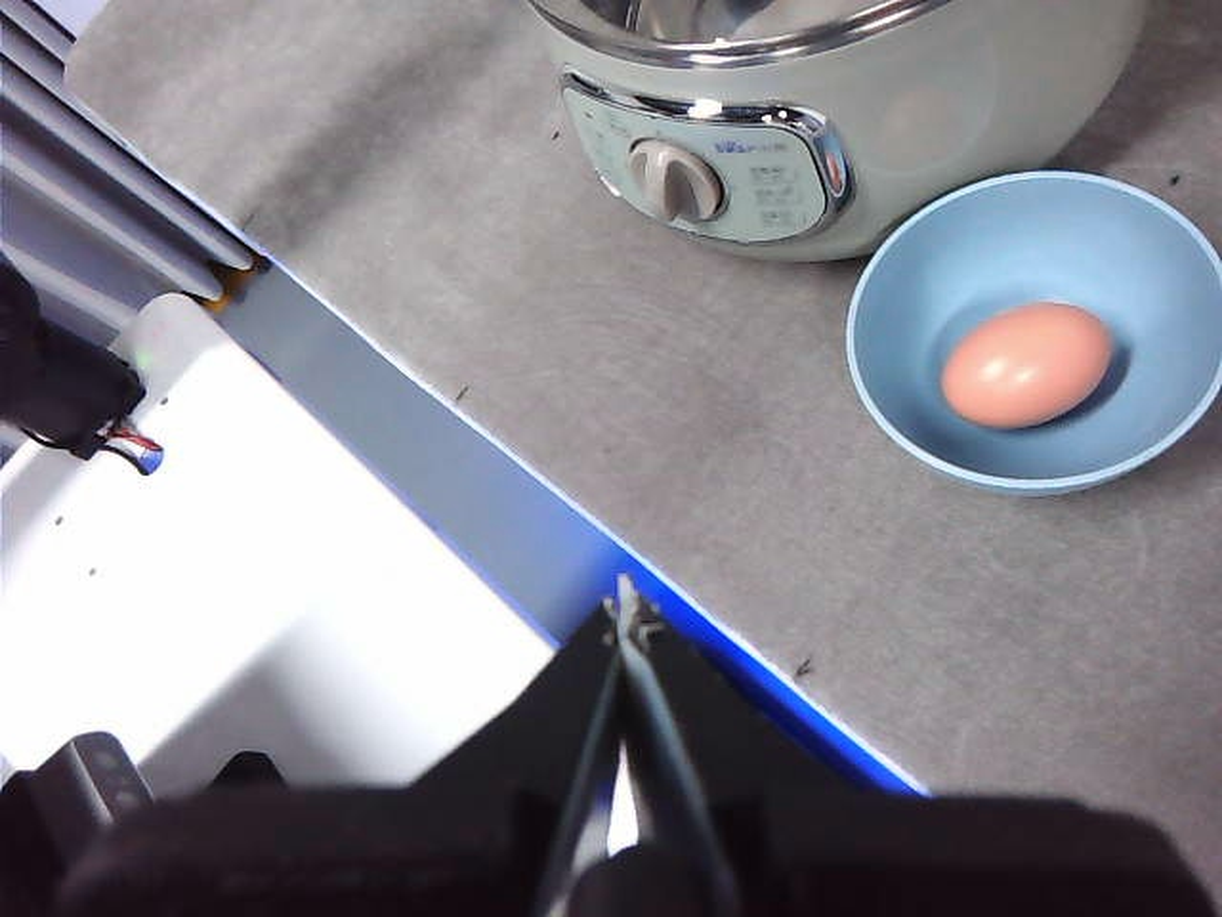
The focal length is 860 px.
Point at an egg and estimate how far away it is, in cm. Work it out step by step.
Pixel: (1028, 363)
Endpoints: (1001, 313), (1053, 417)
Size in the image = sqrt((1053 - 1001)^2 + (417 - 313)^2) = 116 px
Physical size: about 4.2 cm
Distance from the camera = focal length * physical size / size in the image = 860 * 4.2 / 116 = 31.1 cm
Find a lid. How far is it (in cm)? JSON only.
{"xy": [621, 33], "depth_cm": 30.5}
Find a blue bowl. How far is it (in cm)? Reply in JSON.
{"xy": [1093, 243], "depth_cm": 32.2}
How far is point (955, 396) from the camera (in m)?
0.320
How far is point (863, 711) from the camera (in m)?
0.323
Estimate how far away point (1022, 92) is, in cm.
30.1
